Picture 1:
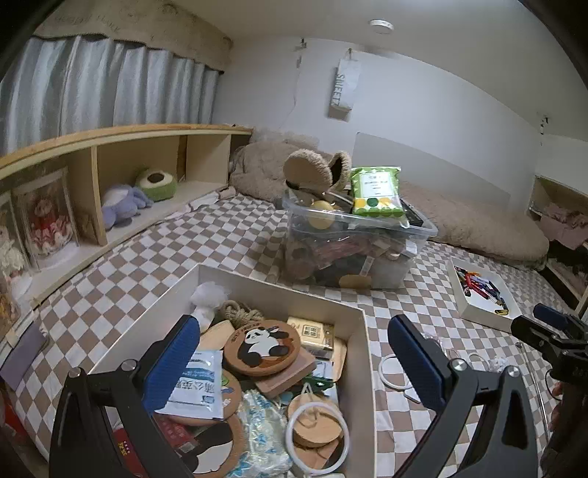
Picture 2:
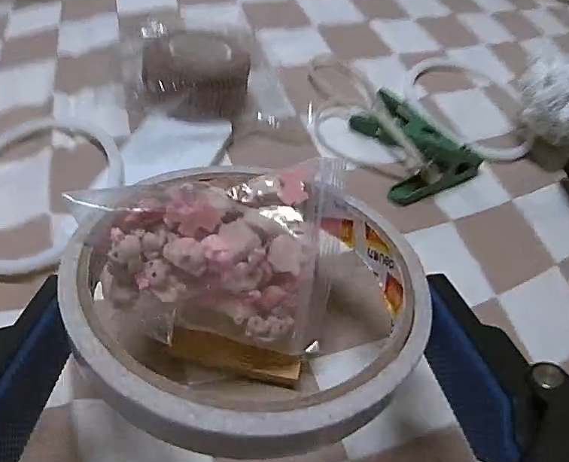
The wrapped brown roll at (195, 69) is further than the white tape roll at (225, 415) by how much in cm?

Approximately 10.4 cm

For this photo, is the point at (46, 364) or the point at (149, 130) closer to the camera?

The point at (46, 364)

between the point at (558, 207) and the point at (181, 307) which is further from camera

The point at (558, 207)

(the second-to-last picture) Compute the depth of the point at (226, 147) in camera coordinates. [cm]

Approximately 92.5 cm

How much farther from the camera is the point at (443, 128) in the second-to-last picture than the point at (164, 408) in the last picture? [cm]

84.8 cm

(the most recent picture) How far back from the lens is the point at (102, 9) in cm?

Approximately 25.8 cm

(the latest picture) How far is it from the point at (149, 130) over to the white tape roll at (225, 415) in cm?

Approximately 14.5 cm

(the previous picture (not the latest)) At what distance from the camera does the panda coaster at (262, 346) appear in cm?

Approximately 25.6 cm

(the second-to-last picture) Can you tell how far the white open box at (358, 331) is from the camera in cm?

Approximately 29.5 cm

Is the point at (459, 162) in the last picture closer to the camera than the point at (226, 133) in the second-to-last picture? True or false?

True

